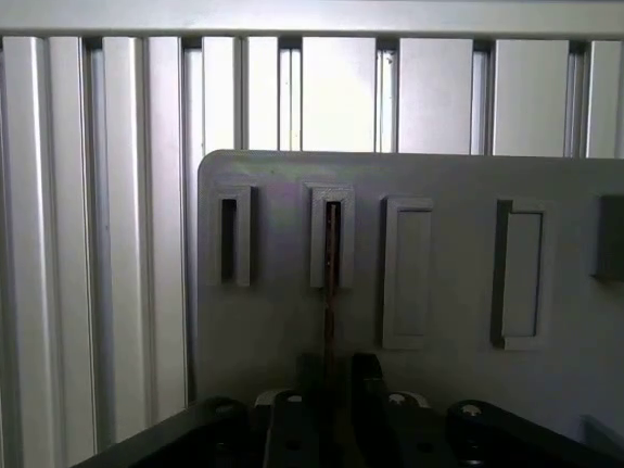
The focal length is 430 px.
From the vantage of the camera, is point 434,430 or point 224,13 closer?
point 434,430

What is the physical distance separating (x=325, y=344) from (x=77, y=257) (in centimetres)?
10.8

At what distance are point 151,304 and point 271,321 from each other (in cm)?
5.2

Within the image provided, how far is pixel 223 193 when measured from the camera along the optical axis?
0.480 ft

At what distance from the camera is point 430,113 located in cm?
17.4

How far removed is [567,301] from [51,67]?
0.749 ft

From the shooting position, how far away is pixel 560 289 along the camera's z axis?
0.570 feet

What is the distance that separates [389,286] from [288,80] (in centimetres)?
9.1

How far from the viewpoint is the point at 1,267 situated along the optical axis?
17.4 cm

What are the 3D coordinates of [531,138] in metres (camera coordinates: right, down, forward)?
(0.089, -0.039, 0.176)

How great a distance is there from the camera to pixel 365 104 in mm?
174

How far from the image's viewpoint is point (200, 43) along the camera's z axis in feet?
0.567

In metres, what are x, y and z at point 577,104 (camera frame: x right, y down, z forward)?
(0.109, -0.053, 0.178)

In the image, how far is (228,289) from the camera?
16.9 cm

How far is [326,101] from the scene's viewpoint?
17.4cm

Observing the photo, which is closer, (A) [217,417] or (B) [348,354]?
(A) [217,417]
